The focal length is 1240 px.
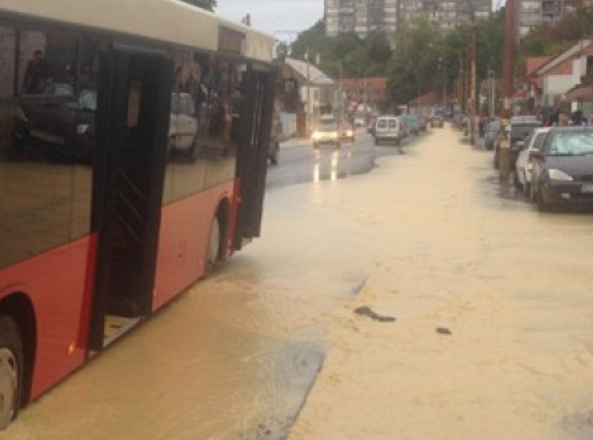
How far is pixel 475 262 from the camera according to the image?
15.5 meters

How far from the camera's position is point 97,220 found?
8291 mm

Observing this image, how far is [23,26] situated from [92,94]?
1.37m

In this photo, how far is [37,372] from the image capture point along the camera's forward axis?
7.45 meters

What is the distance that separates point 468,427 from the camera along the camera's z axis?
7.54 metres

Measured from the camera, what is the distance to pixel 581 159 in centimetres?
2318

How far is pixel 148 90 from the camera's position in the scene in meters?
9.92

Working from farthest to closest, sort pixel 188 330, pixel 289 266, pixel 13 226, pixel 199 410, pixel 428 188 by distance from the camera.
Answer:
pixel 428 188 → pixel 289 266 → pixel 188 330 → pixel 199 410 → pixel 13 226

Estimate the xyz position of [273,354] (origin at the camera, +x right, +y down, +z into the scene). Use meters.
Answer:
(-0.18, 1.06, 9.73)

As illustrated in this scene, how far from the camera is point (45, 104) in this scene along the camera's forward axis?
7.08 meters

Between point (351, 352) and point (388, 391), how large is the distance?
4.37 ft

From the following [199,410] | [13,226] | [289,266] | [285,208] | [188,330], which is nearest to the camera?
[13,226]

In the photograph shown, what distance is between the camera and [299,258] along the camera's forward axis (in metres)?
15.8

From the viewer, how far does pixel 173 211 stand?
11103 millimetres

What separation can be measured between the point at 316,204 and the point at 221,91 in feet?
38.4

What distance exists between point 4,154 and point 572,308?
7.03 meters

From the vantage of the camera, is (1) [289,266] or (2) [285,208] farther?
(2) [285,208]

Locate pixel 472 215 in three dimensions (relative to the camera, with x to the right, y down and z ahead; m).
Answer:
(3.20, -0.08, 22.74)

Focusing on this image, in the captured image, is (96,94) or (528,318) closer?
(96,94)

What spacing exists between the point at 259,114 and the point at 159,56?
5.31 meters

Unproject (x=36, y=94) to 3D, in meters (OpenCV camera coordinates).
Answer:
(-1.46, -0.71, 6.93)

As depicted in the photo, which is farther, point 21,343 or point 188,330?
point 188,330

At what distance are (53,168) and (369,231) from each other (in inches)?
480
